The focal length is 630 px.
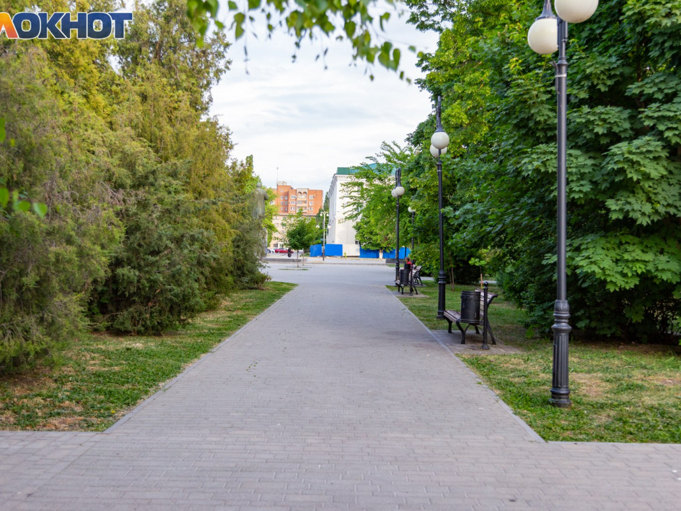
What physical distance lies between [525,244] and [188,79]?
16058 millimetres

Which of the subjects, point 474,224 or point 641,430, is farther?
point 474,224

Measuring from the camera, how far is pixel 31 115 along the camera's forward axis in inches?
271

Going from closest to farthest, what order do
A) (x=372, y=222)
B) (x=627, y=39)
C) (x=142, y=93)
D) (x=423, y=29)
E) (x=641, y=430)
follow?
(x=641, y=430), (x=627, y=39), (x=142, y=93), (x=423, y=29), (x=372, y=222)

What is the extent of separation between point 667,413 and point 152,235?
8.49 metres

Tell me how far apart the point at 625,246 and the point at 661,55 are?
9.77ft

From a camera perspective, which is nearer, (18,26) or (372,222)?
(18,26)

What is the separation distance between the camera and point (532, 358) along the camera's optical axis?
1014cm

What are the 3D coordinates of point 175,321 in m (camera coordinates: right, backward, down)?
(-3.20, -12.10, 1.27)

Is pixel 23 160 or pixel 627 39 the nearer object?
pixel 23 160

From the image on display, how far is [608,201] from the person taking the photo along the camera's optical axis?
940 cm

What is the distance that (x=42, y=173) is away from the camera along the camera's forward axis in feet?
23.0

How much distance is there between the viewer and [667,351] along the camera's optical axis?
10.7m

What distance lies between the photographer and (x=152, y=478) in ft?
15.2

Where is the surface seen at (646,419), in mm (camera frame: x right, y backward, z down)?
(3156, -6464, 1692)

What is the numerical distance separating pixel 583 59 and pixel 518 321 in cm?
705

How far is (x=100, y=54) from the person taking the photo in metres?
18.5

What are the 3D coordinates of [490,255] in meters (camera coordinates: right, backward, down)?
(5.36, -22.33, 0.00)

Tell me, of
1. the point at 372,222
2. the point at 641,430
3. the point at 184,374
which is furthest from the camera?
the point at 372,222

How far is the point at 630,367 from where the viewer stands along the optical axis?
364 inches

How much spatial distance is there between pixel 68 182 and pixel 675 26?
8.66 meters

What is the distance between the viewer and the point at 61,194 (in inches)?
292

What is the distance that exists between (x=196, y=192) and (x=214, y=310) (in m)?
3.73
